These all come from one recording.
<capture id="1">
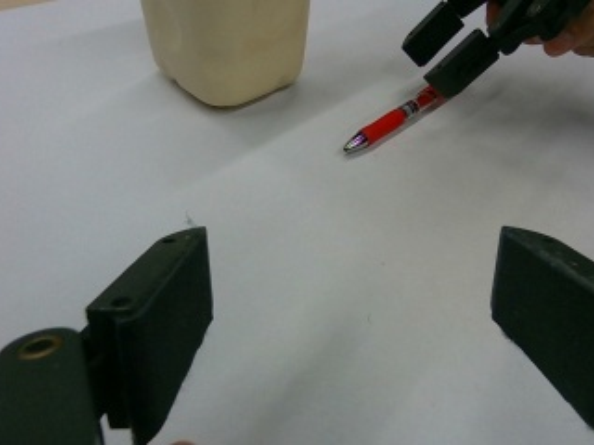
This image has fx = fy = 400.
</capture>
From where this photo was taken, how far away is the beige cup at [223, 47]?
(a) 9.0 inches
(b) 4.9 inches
(a)
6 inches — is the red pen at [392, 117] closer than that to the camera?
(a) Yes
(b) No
(b)
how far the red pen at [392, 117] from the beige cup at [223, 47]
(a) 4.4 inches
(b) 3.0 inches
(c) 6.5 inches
(a)
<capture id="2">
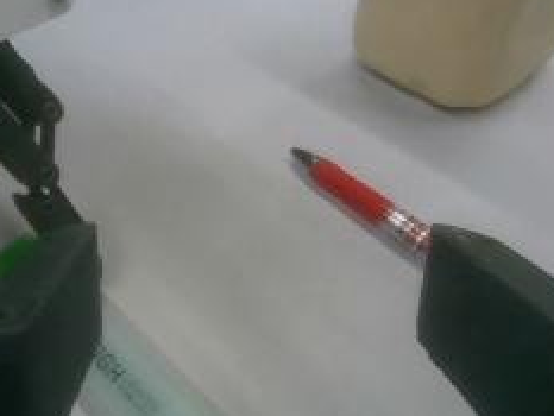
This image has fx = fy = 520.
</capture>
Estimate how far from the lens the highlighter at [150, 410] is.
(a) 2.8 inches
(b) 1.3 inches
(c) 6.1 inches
(c)
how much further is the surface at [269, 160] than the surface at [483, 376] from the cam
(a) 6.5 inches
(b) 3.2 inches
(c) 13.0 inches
(a)
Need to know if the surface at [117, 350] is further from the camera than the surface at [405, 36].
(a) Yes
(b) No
(b)
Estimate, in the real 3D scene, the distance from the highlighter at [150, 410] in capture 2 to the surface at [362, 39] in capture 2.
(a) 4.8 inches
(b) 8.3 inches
(b)
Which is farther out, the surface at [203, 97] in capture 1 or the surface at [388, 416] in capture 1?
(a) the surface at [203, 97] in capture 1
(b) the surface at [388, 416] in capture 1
(a)
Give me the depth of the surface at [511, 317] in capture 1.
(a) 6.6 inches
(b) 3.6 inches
(b)
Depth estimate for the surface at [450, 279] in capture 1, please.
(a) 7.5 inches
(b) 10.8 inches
(a)
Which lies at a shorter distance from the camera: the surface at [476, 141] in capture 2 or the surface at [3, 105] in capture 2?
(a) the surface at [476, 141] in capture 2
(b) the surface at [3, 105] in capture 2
(b)
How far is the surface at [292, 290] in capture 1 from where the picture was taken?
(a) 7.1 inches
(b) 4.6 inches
(a)
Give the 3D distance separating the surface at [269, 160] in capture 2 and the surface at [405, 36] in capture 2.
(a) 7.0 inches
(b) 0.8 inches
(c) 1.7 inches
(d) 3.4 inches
(d)
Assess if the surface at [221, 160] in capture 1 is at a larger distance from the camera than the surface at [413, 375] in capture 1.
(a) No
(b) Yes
(b)
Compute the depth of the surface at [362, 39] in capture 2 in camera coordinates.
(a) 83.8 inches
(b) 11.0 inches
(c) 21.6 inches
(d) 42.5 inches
(b)
